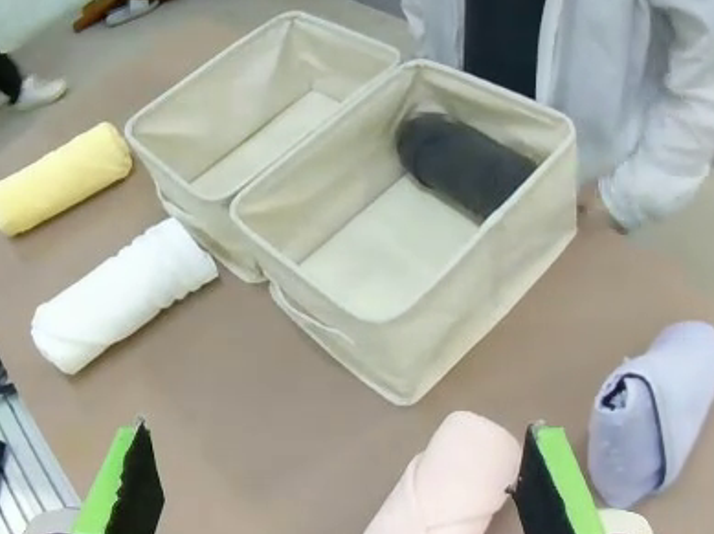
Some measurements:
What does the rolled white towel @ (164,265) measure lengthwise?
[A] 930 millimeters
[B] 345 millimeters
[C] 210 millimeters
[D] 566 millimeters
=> C
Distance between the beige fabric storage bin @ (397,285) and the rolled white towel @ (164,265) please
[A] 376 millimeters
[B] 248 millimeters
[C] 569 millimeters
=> B
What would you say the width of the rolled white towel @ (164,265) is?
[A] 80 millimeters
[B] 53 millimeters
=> A
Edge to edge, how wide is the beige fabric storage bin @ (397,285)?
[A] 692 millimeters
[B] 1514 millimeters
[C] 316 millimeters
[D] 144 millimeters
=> C
